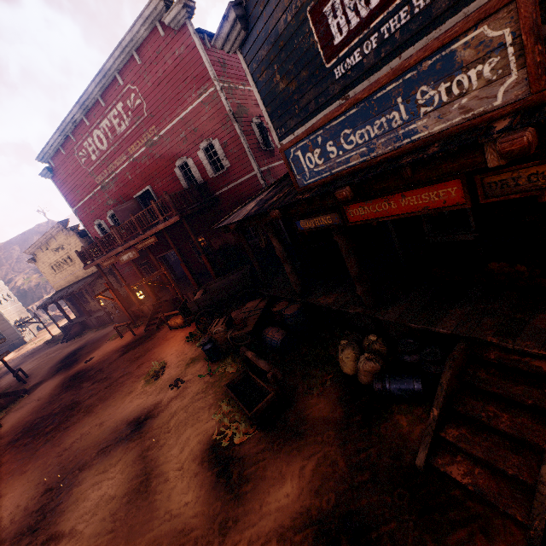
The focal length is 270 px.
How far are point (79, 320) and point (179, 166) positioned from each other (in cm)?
1948

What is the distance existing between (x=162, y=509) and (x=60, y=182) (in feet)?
75.4

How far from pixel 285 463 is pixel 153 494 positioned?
284cm

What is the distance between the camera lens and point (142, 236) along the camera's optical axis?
46.2 ft

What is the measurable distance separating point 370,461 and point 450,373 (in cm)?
178

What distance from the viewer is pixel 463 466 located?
11.1 ft

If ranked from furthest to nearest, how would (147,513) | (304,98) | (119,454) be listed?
(119,454) > (304,98) > (147,513)

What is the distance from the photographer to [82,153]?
17625mm

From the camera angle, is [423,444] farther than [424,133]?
Yes

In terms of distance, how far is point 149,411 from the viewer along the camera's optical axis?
8094 millimetres

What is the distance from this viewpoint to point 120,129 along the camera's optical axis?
15492 mm

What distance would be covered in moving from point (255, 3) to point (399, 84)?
5376 mm

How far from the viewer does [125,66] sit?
13.6 meters

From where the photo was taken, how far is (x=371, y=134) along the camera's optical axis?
3.53 m

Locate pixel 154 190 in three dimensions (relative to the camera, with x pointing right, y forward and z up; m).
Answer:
(-7.19, 16.61, 5.01)

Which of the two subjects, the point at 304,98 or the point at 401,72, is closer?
the point at 401,72

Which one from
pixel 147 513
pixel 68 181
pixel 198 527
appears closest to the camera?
pixel 198 527

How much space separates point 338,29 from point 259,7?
2304 mm

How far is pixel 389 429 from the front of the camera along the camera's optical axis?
4406mm

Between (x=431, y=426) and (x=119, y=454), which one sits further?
(x=119, y=454)

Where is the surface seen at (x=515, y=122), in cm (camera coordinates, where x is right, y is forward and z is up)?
(204, 229, 126)

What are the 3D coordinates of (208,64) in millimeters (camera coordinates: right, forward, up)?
(-2809, 11906, 9097)

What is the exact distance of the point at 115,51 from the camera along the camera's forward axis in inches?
515
